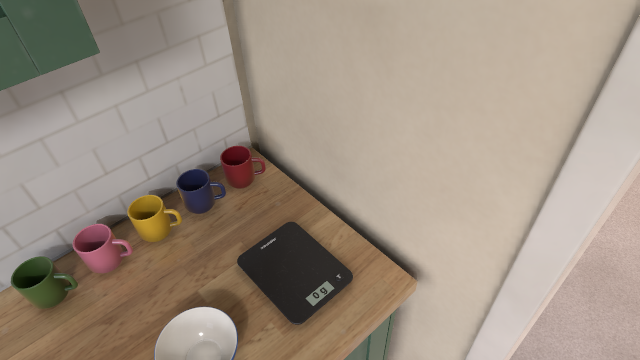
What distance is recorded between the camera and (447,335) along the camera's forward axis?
102.1 cm

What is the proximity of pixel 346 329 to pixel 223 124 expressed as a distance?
2.000 ft

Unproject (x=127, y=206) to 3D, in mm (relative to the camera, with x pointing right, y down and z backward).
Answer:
(-476, 66, -1072)

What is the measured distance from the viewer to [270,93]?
107.2cm

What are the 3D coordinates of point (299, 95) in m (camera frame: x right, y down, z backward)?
(-0.046, -0.190, -0.973)

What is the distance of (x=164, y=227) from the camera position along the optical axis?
101.4cm

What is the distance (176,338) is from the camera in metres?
0.830

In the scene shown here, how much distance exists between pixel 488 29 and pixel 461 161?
22.1 cm

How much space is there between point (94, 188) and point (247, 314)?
0.453m

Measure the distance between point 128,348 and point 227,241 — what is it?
29.9 centimetres

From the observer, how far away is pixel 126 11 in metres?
0.830

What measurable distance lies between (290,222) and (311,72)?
35.8 cm

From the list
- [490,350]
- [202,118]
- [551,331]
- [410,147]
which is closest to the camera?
[410,147]

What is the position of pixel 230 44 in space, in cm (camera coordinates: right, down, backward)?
(-21.3, -32.2, -103.0)

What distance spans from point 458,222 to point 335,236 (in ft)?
1.080

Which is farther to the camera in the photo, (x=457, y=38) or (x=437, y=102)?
(x=437, y=102)

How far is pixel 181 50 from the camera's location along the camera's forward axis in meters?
0.951

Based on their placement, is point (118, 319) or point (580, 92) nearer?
point (580, 92)

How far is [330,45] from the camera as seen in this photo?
80.0 cm

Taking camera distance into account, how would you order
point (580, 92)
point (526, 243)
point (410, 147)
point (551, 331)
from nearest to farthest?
1. point (580, 92)
2. point (526, 243)
3. point (410, 147)
4. point (551, 331)

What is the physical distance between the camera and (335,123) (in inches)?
36.24

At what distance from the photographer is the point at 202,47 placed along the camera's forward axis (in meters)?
0.983
